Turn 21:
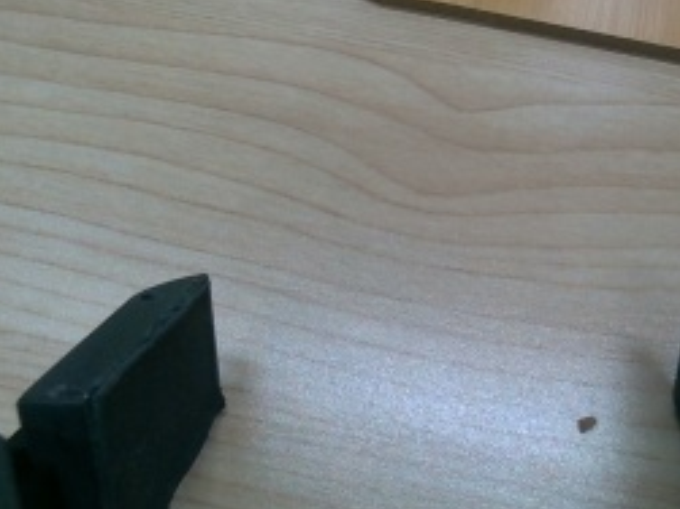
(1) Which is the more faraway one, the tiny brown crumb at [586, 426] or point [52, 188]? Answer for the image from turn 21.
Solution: point [52, 188]
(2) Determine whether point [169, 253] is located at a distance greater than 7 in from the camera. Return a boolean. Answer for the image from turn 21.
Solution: false
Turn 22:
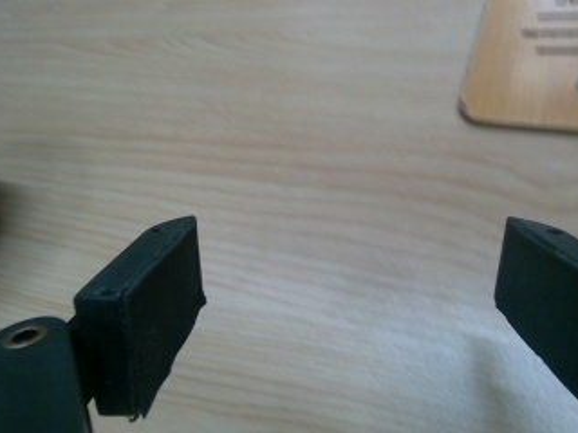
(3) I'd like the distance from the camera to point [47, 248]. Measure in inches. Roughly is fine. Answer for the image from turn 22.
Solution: 8 in
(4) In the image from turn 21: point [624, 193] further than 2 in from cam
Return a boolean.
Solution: true
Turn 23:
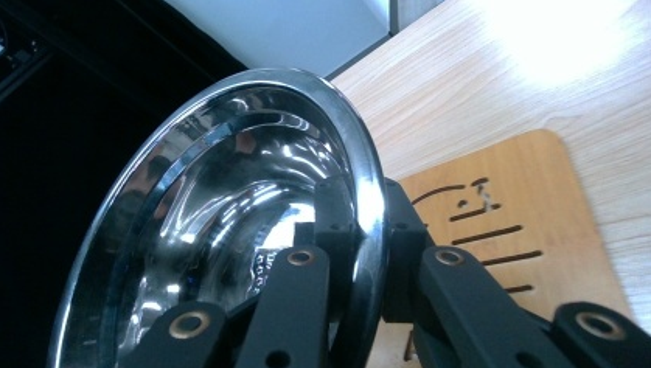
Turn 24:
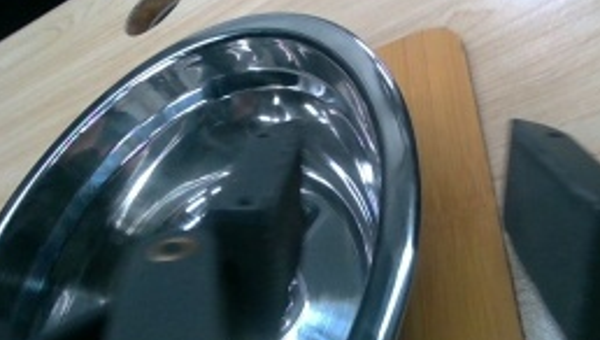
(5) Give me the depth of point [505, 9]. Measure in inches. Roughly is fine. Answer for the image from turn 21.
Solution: 6 in
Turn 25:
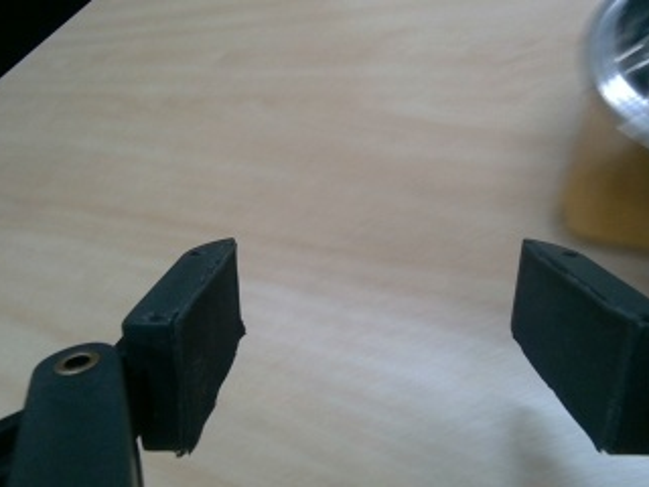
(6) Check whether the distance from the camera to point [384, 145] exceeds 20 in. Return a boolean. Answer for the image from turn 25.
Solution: false
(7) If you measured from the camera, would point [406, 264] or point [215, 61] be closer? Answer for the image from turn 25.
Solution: point [406, 264]
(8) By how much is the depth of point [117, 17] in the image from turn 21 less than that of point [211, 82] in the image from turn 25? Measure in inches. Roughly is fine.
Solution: 7 in
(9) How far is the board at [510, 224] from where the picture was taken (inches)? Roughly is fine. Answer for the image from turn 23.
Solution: 7 in
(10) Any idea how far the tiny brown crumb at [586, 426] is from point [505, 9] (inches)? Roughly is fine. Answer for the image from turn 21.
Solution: 4 in
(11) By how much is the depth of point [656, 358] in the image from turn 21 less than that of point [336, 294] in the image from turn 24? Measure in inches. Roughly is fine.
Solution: 1 in
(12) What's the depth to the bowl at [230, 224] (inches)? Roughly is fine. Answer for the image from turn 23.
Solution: 7 in
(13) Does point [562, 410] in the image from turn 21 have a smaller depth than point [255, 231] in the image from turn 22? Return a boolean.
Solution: true
